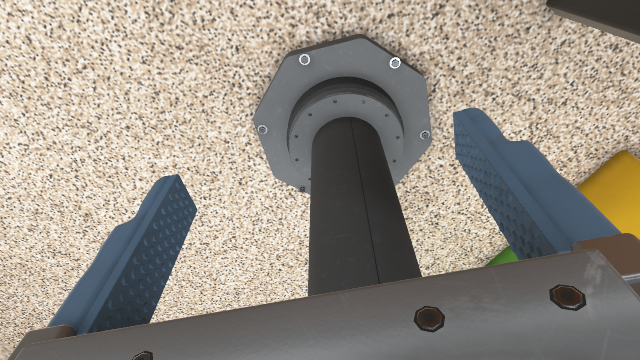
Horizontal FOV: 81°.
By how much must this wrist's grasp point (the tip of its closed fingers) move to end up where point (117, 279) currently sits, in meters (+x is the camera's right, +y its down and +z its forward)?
(-0.056, 0.035, -0.046)

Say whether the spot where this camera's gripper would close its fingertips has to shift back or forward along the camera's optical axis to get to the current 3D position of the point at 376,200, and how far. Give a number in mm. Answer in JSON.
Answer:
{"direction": "forward", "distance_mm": 455}

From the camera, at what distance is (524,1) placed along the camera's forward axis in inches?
34.36

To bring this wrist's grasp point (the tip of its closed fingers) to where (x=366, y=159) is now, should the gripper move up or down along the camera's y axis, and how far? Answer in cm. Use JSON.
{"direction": "up", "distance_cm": 3.3}

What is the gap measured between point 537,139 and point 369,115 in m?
0.537

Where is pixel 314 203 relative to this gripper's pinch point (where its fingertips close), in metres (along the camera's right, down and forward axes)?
(-0.008, 0.048, 0.520)

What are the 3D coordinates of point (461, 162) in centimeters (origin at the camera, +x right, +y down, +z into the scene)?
(5.4, -0.7, 14.4)

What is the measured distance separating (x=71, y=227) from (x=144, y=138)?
455mm

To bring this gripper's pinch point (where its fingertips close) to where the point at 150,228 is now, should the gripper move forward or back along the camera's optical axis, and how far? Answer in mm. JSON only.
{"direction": "back", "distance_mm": 25}

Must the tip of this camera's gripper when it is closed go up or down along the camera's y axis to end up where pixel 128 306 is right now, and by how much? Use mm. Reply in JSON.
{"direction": "down", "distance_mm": 43}

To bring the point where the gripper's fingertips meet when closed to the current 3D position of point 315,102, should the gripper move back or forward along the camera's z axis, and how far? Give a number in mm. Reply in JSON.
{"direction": "forward", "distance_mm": 707}

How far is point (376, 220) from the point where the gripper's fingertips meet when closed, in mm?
424

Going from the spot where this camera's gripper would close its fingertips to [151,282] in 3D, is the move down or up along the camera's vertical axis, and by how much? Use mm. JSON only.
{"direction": "down", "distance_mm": 40}

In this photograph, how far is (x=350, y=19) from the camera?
892mm

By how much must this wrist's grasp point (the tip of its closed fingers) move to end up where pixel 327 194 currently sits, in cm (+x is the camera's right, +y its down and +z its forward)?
(1.5, 3.1, 49.5)

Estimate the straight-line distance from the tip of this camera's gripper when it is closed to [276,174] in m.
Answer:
0.927

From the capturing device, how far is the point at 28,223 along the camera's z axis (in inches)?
48.23

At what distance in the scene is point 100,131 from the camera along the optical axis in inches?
41.22

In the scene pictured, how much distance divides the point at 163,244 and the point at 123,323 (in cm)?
3.3

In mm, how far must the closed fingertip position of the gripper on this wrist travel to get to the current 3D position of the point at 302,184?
940
